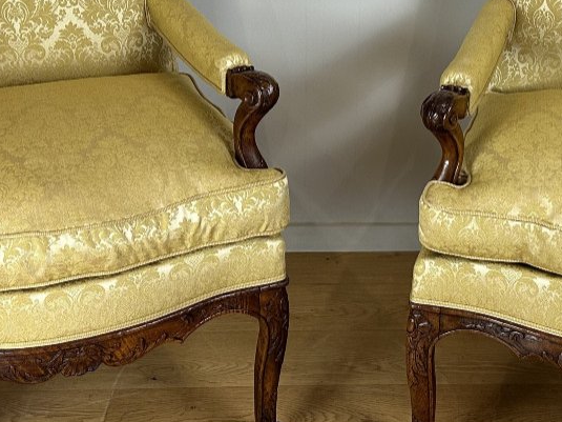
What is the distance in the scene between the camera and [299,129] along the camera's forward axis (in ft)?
7.96

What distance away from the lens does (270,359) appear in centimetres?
180

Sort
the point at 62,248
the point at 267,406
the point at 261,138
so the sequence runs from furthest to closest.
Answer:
the point at 261,138 → the point at 267,406 → the point at 62,248

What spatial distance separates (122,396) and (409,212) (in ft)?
2.80

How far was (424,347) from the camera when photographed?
1.71m

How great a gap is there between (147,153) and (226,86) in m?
0.17

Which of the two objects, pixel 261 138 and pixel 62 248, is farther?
pixel 261 138

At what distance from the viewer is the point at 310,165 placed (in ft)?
8.09

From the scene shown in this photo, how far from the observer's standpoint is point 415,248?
2.56m

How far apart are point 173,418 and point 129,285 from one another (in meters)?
0.48

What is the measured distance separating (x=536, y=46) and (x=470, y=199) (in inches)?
19.8

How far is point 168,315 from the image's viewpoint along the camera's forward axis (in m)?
1.66

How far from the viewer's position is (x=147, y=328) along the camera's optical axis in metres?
1.65

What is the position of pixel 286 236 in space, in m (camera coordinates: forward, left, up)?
(2.52, -0.01, -0.06)

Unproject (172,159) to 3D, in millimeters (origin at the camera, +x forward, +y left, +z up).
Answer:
(1633, 171, 83)

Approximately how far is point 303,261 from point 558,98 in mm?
897

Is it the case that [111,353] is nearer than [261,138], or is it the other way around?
[111,353]

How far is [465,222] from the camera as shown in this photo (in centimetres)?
157

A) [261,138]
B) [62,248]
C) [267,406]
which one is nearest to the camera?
[62,248]

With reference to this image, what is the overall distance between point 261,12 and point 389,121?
402mm

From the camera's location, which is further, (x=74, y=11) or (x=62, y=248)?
(x=74, y=11)

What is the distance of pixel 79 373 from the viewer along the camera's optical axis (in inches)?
64.8

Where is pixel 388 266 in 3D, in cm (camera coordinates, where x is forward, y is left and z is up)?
(248, -26, -13)
